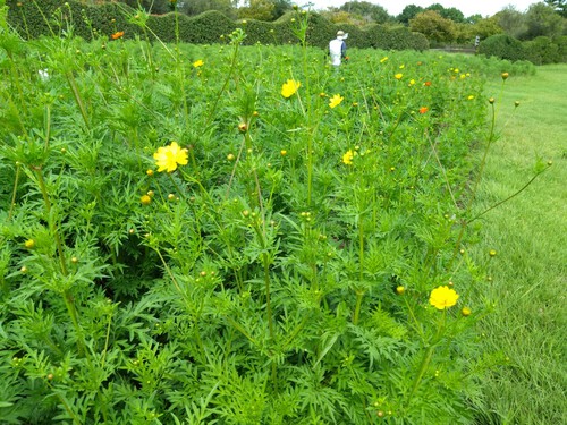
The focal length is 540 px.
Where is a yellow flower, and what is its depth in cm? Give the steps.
Pixel: (170, 158)
Edges: (155, 162), (186, 151)
Apparent span = sqrt((186 - 155)^2 + (162 - 151)^2) = 33 px
Real span ≈ 6.2 cm
Depth = focal length * real span / apparent span = 540 * 6.2 / 33 = 101.5 cm
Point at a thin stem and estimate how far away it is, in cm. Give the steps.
Pixel: (507, 198)
Edges: (467, 223), (546, 170)
Apparent span = sqrt((546 - 467)^2 + (223 - 170)^2) = 95 px
Real span ≈ 19.1 cm
Depth = focal length * real span / apparent span = 540 * 19.1 / 95 = 108.6 cm
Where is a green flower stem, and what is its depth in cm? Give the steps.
Pixel: (64, 264)
Edges: (39, 167), (84, 353)
Apparent span = sqrt((84 - 39)^2 + (353 - 167)^2) = 191 px
Real span ≈ 34.2 cm
Depth = focal length * real span / apparent span = 540 * 34.2 / 191 = 96.7 cm
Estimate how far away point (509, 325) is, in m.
1.304
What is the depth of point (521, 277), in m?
1.450
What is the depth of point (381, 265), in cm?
105.6
